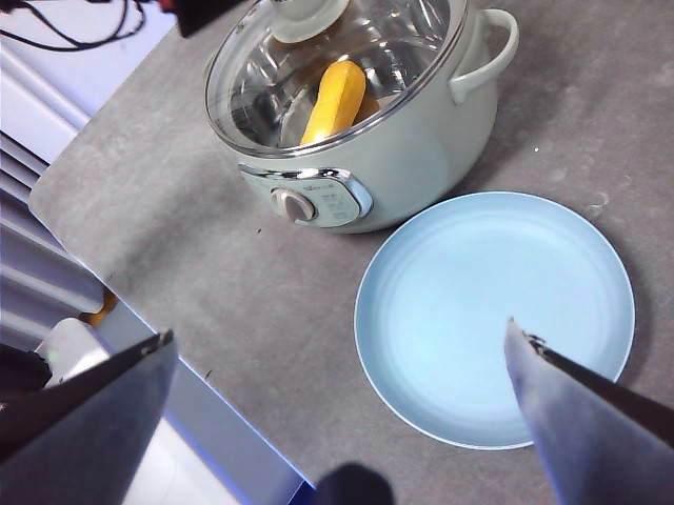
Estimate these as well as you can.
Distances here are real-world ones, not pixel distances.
I want to know how far the spot at 358,107 is from the spot at 245,183.
Answer:
approximately 17.5 centimetres
I want to know how far the spot at 443,351 is from the spot at 65,180.
Answer:
approximately 64.5 centimetres
I want to know how far the spot at 160,306 is from the spot at 474,309.
Answer:
approximately 33.6 centimetres
Estimate the distance between the camera and the spot at 358,107.
Answer:
approximately 45.9 centimetres
Give me the depth of the spot at 474,309.
Answer:
approximately 37.2 centimetres
From the camera's point of view, how much farther is the spot at 73,281 than the spot at 160,306?
Answer:
approximately 102.0 centimetres
Determine whether the spot at 245,183 is positioned at a distance of less than 30 centimetres from the camera. (yes/no)
Answer:
no
